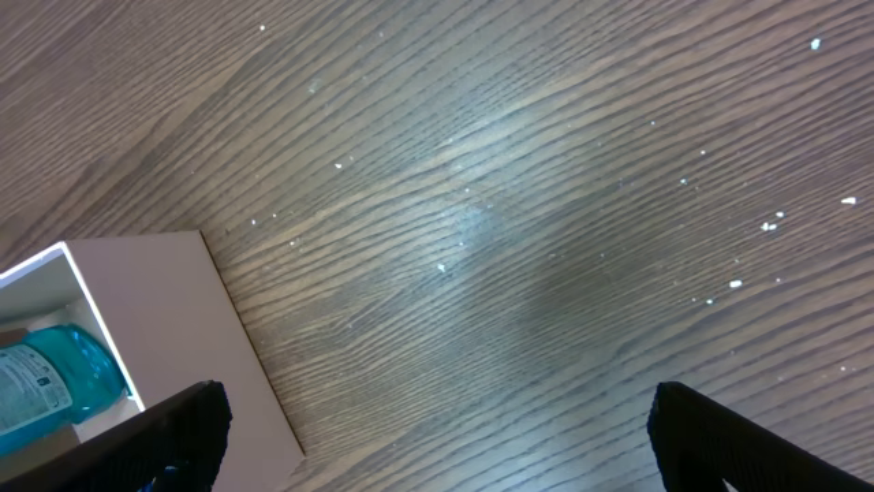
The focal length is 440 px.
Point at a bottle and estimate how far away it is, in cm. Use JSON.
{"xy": [62, 380], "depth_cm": 31.0}
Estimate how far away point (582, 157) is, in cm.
27.5
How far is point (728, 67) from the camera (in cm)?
25.6
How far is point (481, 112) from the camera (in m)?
0.284
